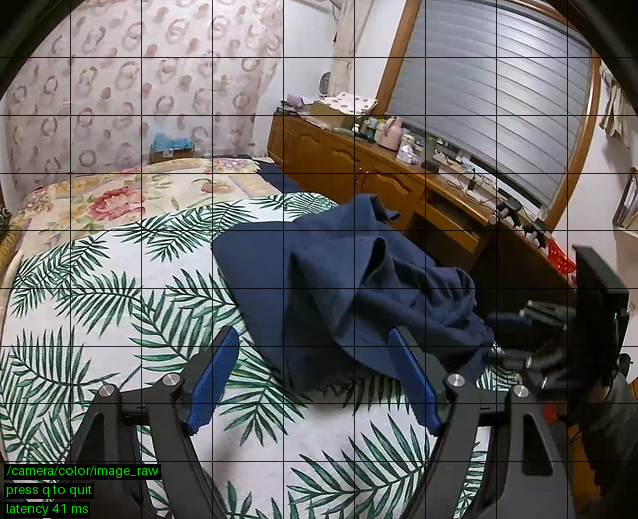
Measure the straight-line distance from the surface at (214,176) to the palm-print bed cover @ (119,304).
105.1 centimeters

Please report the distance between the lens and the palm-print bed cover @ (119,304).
17.8 centimeters

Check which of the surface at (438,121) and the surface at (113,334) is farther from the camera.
the surface at (438,121)

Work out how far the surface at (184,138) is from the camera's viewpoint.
151.8 centimeters

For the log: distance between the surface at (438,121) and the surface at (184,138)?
186.3 centimeters

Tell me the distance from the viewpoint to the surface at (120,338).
15.6 centimeters

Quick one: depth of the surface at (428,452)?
15.1 centimeters

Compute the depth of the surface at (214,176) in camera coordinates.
106.6 centimeters

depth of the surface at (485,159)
117.0 centimeters

